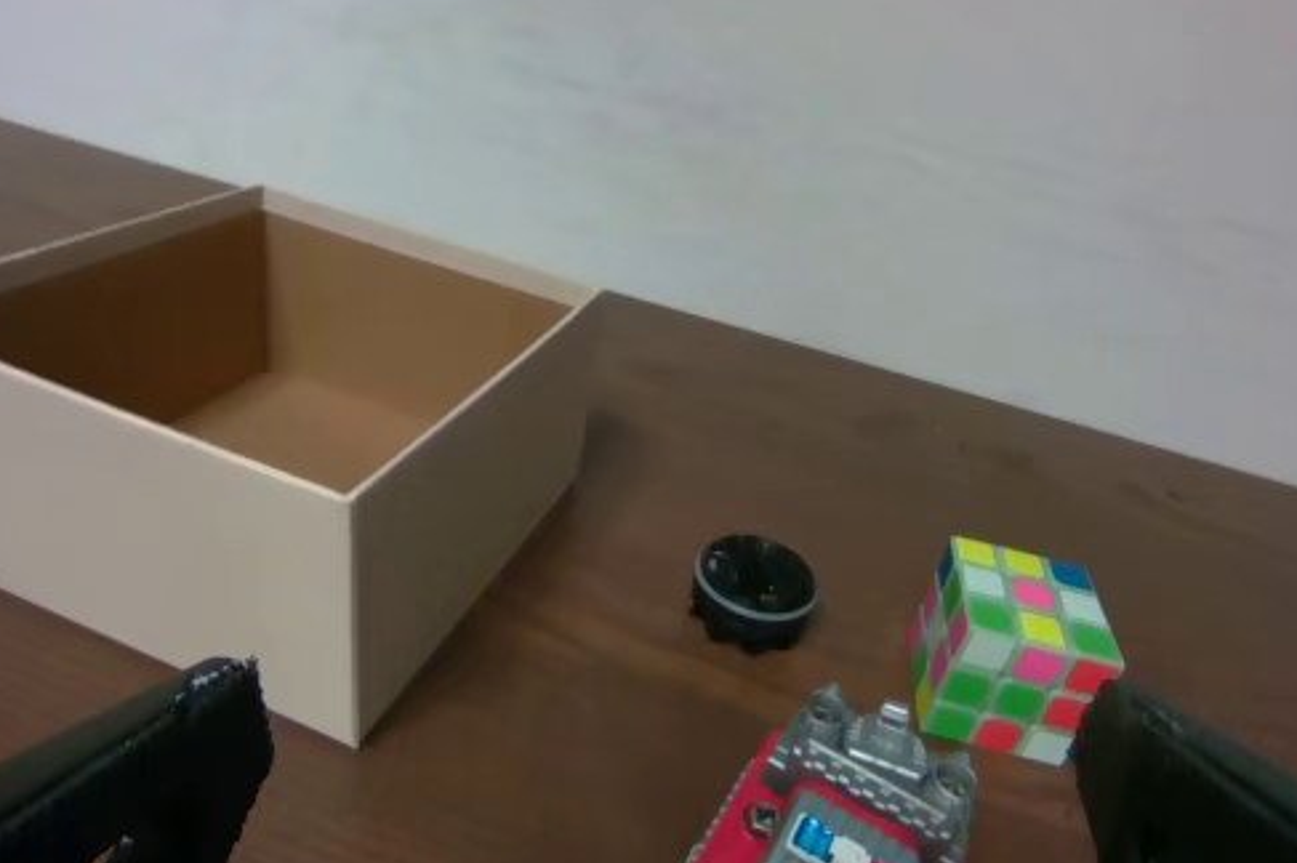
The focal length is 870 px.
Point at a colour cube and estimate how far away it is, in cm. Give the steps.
Location: (1010, 640)
Edges: (991, 746), (1039, 557)
Size in the image = √((1039 − 991)² + (746 − 557)²) = 195 px
True size ≈ 7.4 cm
Distance from the camera = focal length × true size ÷ size in the image = 870 × 7.4 ÷ 195 = 33.0 cm
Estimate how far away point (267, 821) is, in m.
0.25
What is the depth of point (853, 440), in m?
0.52
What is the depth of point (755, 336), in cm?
62.0
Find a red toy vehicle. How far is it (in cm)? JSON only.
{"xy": [840, 829], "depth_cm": 21.0}
